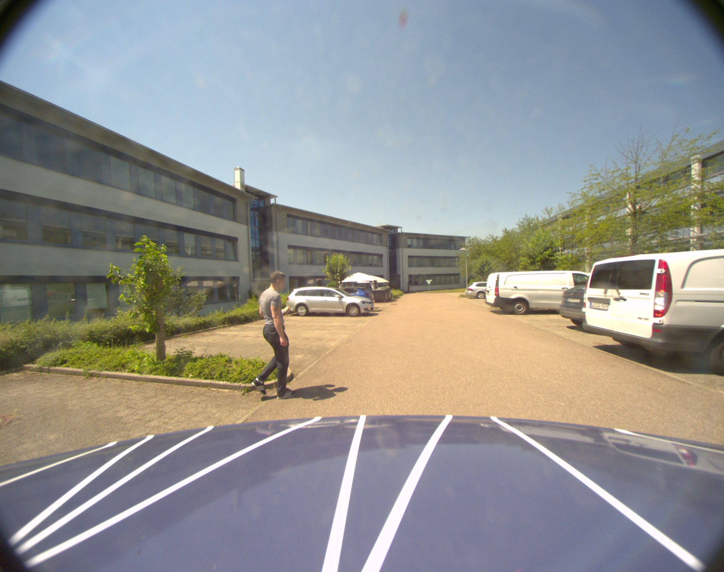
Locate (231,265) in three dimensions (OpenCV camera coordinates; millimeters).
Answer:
(-10473, -1866, 20180)

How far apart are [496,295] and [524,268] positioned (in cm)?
373

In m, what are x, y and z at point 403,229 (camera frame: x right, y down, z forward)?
(6.60, -9.83, 42.21)

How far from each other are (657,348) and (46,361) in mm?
10722

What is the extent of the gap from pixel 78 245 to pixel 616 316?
19.0 metres

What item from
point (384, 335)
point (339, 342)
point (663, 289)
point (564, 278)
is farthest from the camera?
point (564, 278)

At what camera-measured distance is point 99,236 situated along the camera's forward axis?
12.3m

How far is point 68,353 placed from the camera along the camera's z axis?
5344 mm

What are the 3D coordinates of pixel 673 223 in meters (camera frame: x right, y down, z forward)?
(17.38, -3.63, 14.24)

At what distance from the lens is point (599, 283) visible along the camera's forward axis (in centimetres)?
504

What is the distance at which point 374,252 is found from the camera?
37.5 metres

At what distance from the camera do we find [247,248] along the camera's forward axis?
72.0 ft

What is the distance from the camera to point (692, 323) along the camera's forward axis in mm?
3666

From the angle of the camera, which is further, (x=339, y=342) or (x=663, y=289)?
(x=339, y=342)

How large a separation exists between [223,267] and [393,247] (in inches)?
1125

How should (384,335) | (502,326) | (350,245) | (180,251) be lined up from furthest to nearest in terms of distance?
1. (350,245)
2. (180,251)
3. (502,326)
4. (384,335)

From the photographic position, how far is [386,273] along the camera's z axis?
39.9 meters

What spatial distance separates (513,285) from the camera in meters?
10.9

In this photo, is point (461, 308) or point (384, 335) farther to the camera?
point (461, 308)

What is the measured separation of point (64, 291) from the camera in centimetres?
1112

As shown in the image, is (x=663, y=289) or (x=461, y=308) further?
(x=461, y=308)

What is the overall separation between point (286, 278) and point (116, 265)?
547 inches

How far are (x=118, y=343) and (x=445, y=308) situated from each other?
14744mm
